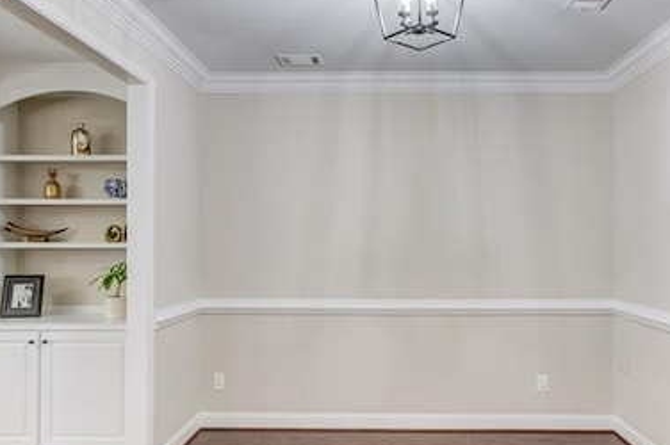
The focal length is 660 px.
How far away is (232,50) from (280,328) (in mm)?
1966

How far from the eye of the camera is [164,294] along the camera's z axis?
4.11 m

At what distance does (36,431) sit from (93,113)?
2.23 meters

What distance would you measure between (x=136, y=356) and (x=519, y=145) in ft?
9.67

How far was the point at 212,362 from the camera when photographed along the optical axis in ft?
15.9

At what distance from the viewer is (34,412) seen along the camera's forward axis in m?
4.21

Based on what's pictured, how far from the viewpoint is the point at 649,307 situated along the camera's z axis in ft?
13.2

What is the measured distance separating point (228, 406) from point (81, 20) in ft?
9.48

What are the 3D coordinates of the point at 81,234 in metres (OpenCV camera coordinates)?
(-1.82, 0.09, 4.89)

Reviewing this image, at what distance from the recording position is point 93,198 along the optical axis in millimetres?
4893

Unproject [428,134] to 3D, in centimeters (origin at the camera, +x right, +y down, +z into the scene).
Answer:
(69, -64, 477)

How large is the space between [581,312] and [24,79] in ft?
13.8

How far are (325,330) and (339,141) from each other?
4.53ft

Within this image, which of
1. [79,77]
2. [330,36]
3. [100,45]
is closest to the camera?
[100,45]

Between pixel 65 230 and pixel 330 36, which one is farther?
pixel 65 230

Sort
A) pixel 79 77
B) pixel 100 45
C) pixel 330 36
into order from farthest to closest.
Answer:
pixel 79 77, pixel 330 36, pixel 100 45

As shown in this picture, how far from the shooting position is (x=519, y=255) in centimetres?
471

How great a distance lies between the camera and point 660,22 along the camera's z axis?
3.54 meters

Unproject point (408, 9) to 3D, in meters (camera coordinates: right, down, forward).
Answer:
(0.30, -0.86, 2.66)

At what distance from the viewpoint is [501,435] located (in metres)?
4.54

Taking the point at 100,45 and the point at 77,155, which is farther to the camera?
the point at 77,155

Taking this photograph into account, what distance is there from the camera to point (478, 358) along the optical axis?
15.4ft
